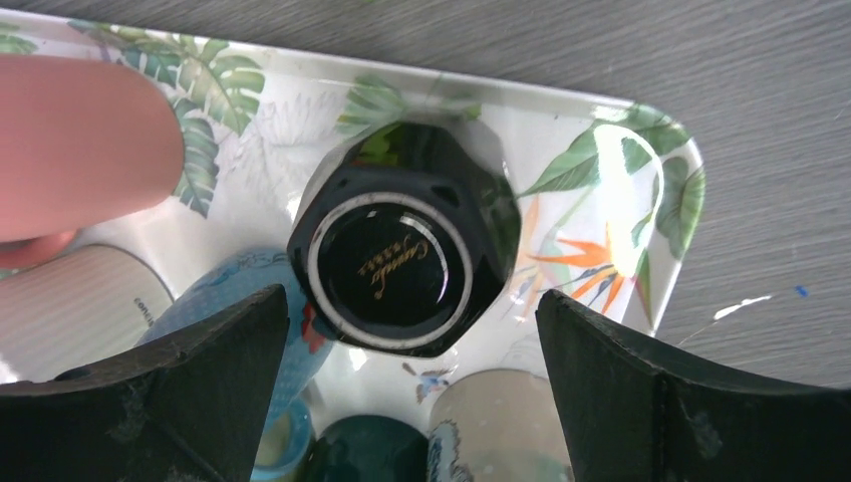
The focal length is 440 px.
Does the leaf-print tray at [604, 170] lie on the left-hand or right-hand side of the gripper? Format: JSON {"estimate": "right"}
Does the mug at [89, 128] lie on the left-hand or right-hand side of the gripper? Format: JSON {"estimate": "left"}
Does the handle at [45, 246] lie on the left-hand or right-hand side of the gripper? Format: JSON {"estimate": "left"}
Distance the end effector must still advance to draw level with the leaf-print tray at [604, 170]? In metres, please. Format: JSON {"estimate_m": 0.081}
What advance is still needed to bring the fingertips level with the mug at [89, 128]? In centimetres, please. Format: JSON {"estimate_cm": 7.8}
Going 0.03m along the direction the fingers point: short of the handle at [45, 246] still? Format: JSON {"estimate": true}
